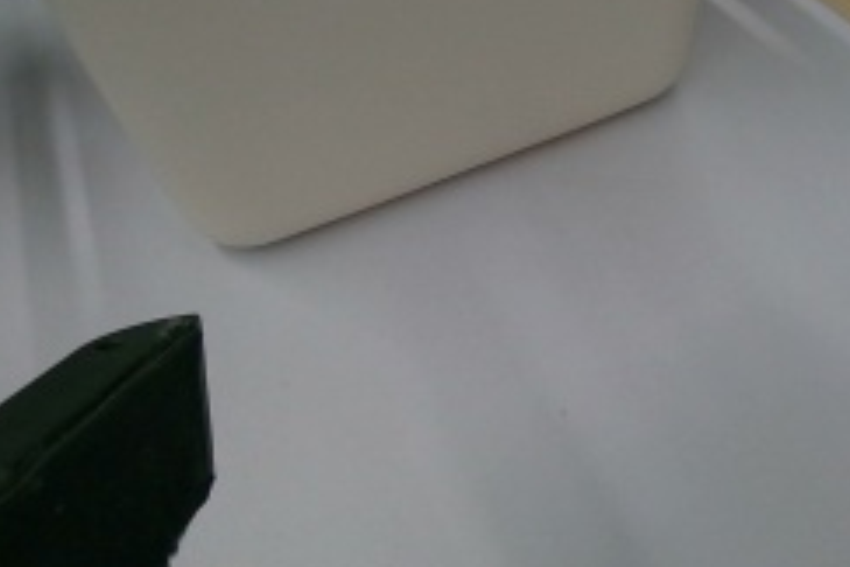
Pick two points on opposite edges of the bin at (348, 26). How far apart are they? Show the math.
True size ~ 24.0 cm
Edges: (78, 54), (683, 54)
Size in the image = 683 - 78 = 605 px
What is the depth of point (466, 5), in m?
0.268
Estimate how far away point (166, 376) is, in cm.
8.1
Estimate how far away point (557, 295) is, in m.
0.300
